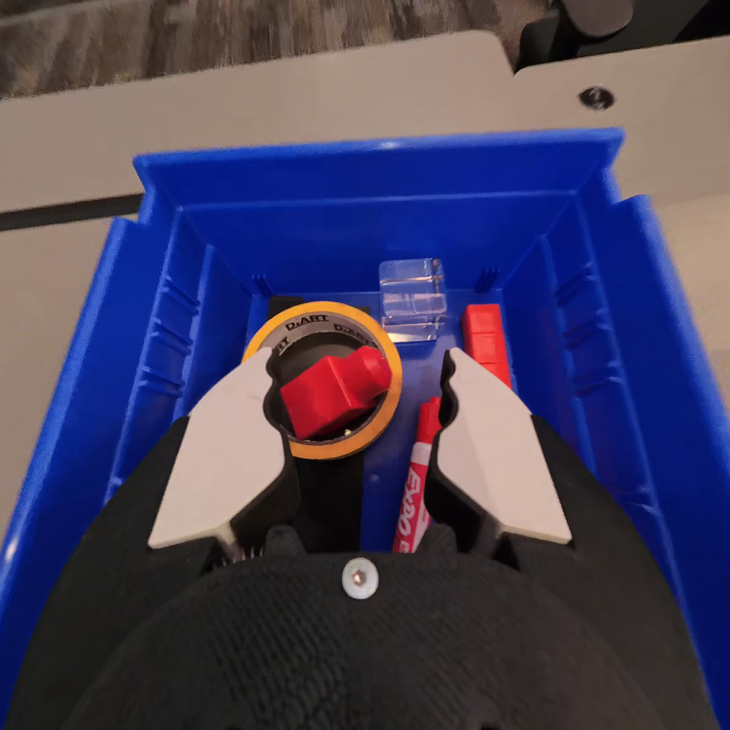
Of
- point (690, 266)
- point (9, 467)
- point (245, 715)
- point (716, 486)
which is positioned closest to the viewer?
point (245, 715)

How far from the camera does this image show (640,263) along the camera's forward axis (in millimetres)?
113

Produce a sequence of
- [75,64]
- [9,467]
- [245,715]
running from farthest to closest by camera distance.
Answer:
[75,64] → [9,467] → [245,715]

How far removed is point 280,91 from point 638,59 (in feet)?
1.256

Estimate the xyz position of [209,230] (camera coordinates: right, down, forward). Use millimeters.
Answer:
(-87, -75, 172)

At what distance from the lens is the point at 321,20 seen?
1.536m

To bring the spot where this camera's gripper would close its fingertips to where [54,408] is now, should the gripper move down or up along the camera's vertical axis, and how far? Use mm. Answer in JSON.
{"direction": "down", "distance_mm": 21}

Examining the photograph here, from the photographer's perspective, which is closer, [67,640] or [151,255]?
[67,640]

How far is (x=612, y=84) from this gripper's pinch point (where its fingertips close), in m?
0.424

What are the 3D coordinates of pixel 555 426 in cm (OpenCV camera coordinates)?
(9.8, 3.1, 15.7)

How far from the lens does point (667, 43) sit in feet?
1.412

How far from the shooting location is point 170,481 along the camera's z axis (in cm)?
7.0

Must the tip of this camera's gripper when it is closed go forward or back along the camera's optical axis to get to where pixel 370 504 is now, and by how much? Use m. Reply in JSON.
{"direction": "forward", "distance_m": 0.035}

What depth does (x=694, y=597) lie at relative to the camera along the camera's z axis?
93mm

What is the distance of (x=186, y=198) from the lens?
0.153 metres

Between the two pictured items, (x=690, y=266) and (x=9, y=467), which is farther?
(x=690, y=266)

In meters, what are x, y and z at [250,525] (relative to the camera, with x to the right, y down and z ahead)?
(-0.025, 0.035, 0.066)

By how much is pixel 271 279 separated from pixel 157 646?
0.198 metres

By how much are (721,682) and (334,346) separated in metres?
0.201

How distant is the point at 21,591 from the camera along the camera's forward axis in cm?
9.2

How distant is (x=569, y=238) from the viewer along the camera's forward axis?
15.0cm

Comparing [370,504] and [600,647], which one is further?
[370,504]

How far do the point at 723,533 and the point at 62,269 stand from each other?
16.04 inches

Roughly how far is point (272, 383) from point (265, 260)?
120 millimetres

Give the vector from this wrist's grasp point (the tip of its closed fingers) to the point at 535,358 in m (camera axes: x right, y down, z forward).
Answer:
(0.100, 0.003, 0.031)

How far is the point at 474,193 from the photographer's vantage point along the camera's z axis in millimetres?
150

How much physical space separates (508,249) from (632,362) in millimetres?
97
